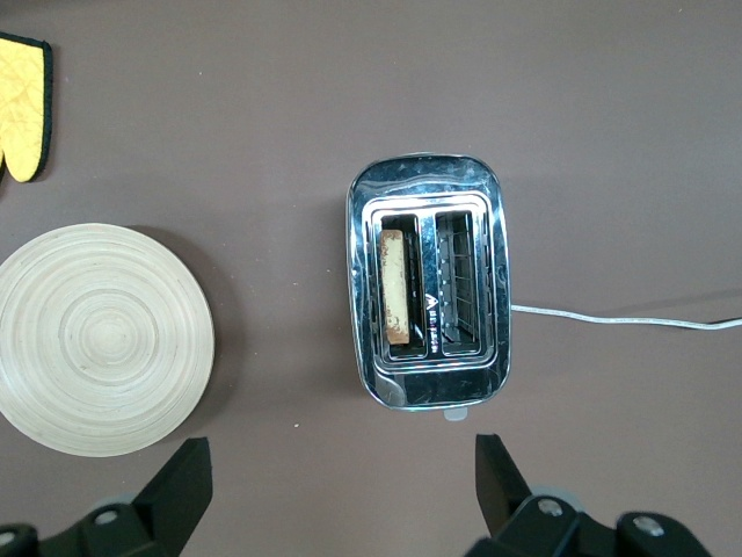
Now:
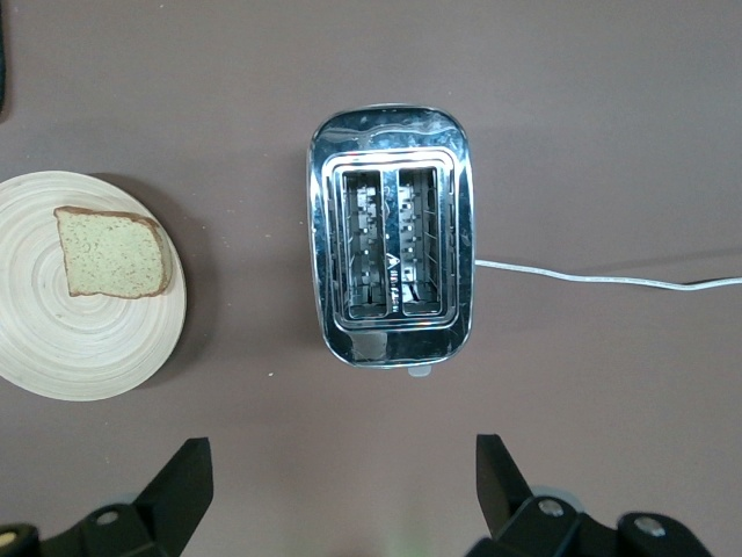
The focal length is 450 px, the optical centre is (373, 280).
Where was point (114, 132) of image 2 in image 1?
[149, 187]
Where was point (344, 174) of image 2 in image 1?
[383, 219]
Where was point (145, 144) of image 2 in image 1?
[178, 197]
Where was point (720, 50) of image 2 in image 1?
[717, 105]
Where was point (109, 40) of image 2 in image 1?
[150, 103]
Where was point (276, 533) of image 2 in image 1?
out of view
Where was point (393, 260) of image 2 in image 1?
[432, 300]
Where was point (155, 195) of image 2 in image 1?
[186, 246]
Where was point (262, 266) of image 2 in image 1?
[289, 314]
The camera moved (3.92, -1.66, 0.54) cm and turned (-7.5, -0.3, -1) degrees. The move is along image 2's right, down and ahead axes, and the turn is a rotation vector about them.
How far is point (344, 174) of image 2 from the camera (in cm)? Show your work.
In image 1: (383, 219)
Lens distortion: small
With the camera's turn undone = (383, 219) rotated by (7.5, 0.3, 1) degrees = (387, 158)
Disparity in x = 387 - 344 = 43 px
Pixels from centre = 387 - 373 = 14 px
Depth = (focal length · move right - pixels from centre · move ahead) / disparity = (450 · 3.92 - 14 · 0.54) / 43 = (1764 - 7.56) / 43 = 1756.44 / 43 = 40.8 cm
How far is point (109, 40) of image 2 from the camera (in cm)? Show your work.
In image 1: (150, 103)
Lens distortion: small
With the camera's turn undone = (150, 103) rotated by (7.5, 0.3, 1) degrees = (143, 27)
Disparity in x = 143 - 109 = 34 px
Pixels from centre = 143 - 373 = -230 px
Depth = (focal length · move right - pixels from centre · move ahead) / disparity = (450 · 3.92 - (-230) · 0.54) / 34 = (1764 - (-124.2)) / 34 = 1888.2 / 34 = 55.5 cm
